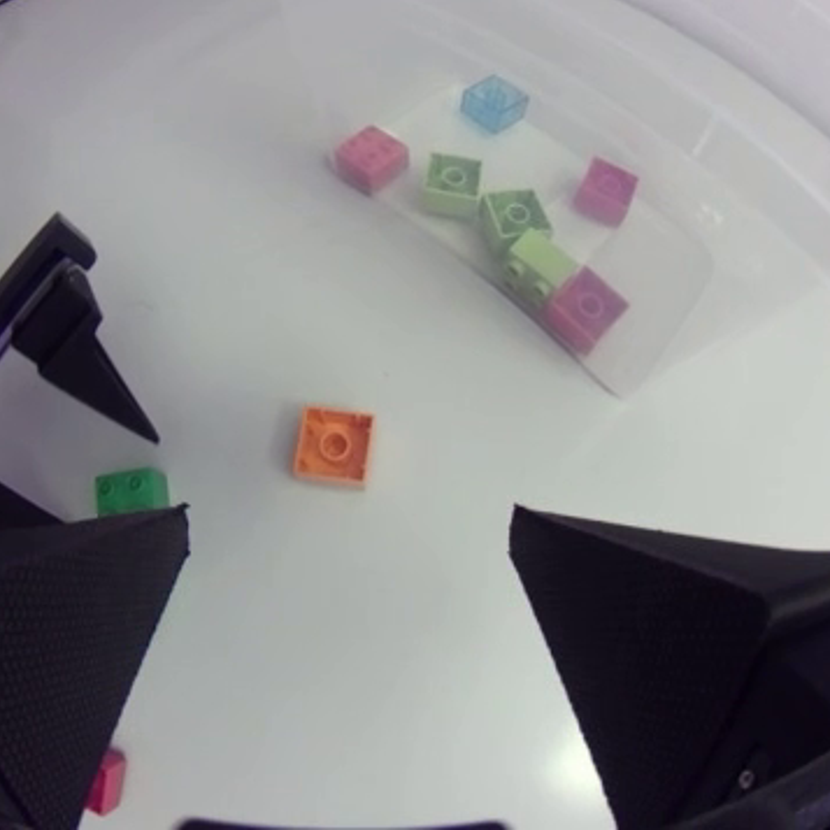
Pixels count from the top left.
<question>Rotate this picture by 180°. Which side is the magenta brick seen at (587, 308) on relative to the orange brick seen at (333, 454), right or left?</question>
<answer>left</answer>
<question>Suppose a hand passes sideways just in front of the lens, blocking the green brick seen at (131, 491) earlier than the pink brick seen at (373, 154). From which side, left or right, did it enter?</question>
<answer>left</answer>
<question>Suppose I flip the picture like a mirror. Where does the orange brick seen at (333, 454) land relative to the magenta brick seen at (587, 308): right or left?</question>
<answer>right</answer>
<question>Reading the picture like a line of English text, which of the pink brick seen at (373, 154) or the green brick seen at (131, 491) would you reach first?</question>
<answer>the green brick</answer>
